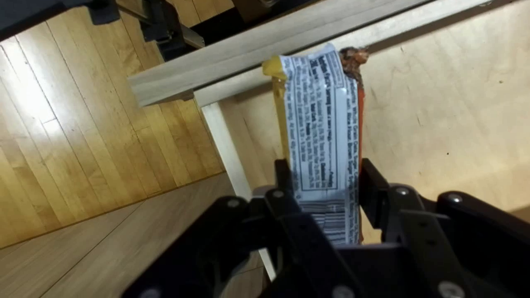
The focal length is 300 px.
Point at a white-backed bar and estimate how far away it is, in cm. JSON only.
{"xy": [318, 123], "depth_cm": 14.1}
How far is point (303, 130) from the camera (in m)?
0.144
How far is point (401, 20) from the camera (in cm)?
19.2
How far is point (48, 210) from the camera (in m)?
1.096
